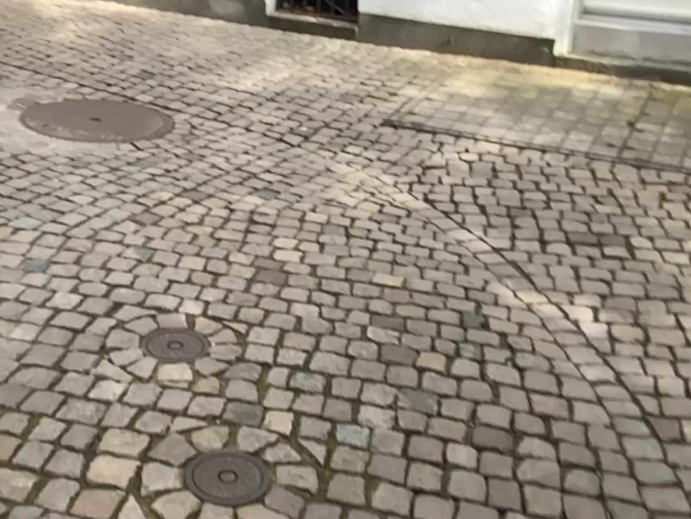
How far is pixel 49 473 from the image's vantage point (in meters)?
2.24

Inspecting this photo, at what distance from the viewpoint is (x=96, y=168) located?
412 centimetres

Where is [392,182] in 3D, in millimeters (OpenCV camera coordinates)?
(198, -327, 4315)

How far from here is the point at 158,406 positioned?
2.54 meters

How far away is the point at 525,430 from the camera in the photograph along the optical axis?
2640 mm

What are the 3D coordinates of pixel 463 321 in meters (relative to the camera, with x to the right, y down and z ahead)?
(0.36, 0.19, 3.19)

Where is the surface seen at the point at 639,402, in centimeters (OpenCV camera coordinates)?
(79, 38, 283)

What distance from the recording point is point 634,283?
355 centimetres

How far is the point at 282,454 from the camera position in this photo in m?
2.41

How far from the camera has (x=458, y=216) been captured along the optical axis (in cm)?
403

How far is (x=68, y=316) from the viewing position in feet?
9.54

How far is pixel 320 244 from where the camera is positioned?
144 inches

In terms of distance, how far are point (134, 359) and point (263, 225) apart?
1115mm
